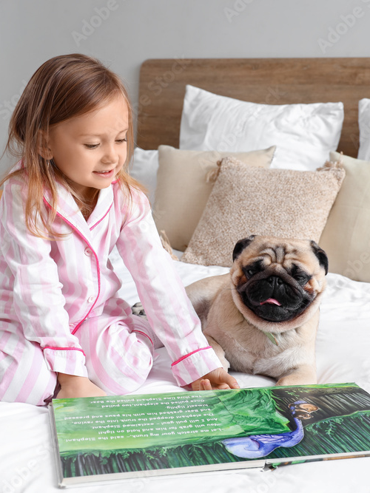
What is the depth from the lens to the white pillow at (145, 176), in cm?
216.8
